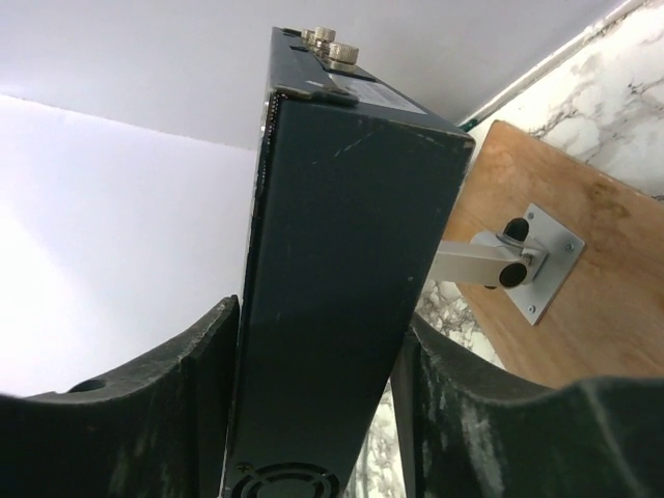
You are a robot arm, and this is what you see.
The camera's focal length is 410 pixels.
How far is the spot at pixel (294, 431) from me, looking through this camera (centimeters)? 12.0 centimeters.
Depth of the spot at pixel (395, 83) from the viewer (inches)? 25.1 inches.
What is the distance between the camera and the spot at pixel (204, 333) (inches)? 4.2 inches.
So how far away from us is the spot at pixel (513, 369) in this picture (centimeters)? 43.9 centimeters.
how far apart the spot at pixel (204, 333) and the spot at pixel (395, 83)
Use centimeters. 61.7 centimeters.
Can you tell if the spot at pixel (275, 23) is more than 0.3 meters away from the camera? Yes.
